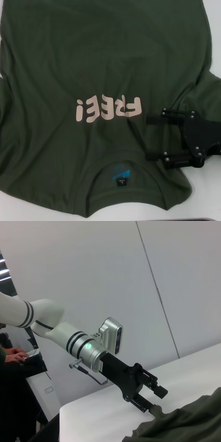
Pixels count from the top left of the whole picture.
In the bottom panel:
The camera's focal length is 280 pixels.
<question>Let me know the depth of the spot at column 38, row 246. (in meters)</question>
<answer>~0.813 m</answer>
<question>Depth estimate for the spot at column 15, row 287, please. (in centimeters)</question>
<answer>~81.8 cm</answer>
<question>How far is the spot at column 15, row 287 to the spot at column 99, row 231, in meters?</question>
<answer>~0.294 m</answer>
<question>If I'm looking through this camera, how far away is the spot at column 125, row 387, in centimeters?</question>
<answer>~54.0 cm</answer>
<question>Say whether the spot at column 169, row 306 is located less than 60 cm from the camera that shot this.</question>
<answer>no</answer>
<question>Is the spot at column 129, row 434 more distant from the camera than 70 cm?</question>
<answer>no</answer>
